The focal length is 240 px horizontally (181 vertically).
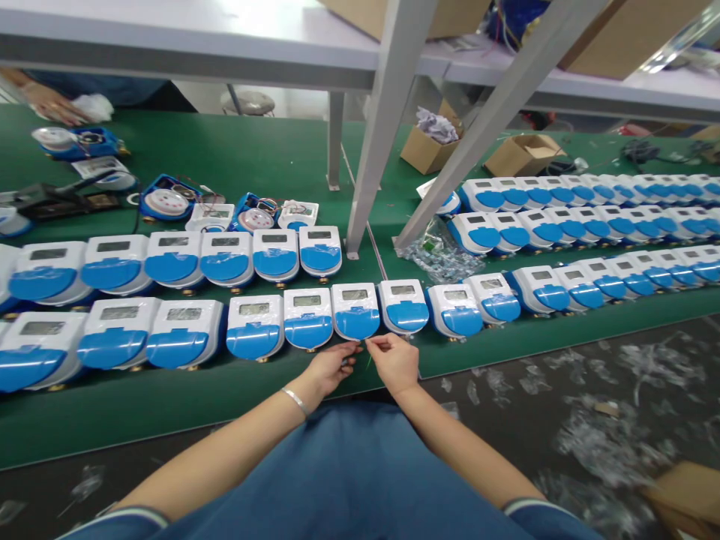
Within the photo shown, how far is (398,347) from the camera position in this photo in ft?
1.276

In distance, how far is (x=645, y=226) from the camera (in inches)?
29.04

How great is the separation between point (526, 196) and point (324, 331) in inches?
30.91

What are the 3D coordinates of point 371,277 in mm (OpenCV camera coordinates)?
(30, 25, 630)

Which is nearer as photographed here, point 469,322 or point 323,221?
point 469,322

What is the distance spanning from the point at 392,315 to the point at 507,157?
85.0 cm

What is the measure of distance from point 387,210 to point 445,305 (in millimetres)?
441

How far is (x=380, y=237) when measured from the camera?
2.264ft

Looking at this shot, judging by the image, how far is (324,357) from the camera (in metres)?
0.395

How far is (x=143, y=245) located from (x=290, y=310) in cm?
33.3

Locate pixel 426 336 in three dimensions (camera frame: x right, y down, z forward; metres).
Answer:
(0.164, 0.217, 0.587)

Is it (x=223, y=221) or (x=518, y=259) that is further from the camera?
(x=518, y=259)

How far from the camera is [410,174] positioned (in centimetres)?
86.6

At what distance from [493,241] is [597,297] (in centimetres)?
30.5

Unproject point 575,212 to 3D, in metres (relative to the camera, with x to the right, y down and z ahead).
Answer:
(0.660, -0.233, 0.712)

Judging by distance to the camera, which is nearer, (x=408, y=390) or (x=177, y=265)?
(x=408, y=390)

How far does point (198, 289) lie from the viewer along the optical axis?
553 mm

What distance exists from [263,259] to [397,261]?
1.114 ft

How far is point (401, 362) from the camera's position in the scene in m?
0.375

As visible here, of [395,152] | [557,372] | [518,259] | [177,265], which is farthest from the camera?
[557,372]

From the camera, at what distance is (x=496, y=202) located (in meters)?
0.697

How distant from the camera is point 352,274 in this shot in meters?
0.631

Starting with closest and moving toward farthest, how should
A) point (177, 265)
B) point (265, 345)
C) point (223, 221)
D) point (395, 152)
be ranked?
point (265, 345) → point (177, 265) → point (223, 221) → point (395, 152)
